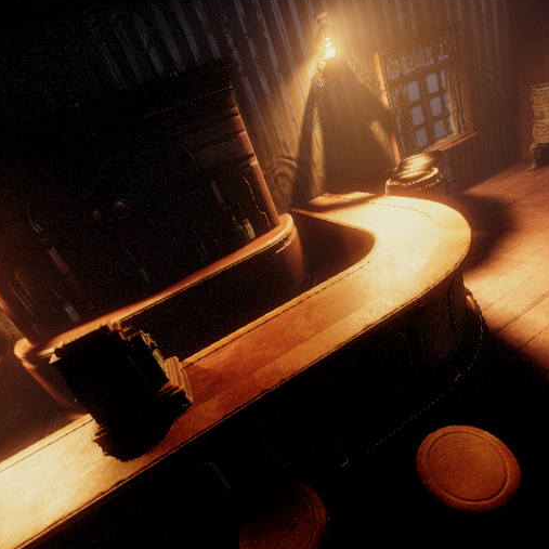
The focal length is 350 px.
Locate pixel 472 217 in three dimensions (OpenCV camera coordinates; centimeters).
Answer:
(282, -82, 475)

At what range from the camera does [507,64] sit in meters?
5.46

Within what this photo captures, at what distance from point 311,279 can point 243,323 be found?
111 centimetres

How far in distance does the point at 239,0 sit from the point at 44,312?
13.6 ft

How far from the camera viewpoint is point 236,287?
12.8 ft

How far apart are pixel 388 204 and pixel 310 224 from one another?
111 centimetres

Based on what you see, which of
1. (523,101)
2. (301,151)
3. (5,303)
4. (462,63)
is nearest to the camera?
(5,303)

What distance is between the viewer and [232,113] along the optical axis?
378 cm

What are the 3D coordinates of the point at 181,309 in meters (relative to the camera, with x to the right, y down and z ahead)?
(-0.98, 0.36, 3.74)

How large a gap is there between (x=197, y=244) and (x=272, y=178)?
4.53 feet

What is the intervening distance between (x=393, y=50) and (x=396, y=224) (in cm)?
306

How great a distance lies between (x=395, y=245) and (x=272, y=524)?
205 centimetres

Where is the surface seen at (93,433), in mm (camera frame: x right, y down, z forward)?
(-934, 824, 1884)

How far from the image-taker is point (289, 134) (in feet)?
14.7

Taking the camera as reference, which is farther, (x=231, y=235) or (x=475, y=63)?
(x=475, y=63)

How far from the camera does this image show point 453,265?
2.20 meters

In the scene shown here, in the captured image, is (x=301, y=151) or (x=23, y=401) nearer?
(x=23, y=401)

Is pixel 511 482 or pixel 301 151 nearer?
pixel 511 482

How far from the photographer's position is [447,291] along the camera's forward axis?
7.86 ft

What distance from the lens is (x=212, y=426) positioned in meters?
1.77

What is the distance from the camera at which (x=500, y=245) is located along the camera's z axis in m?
3.95

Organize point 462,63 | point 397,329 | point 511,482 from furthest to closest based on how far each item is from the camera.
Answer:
1. point 462,63
2. point 397,329
3. point 511,482

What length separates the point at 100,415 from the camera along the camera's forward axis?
186 centimetres
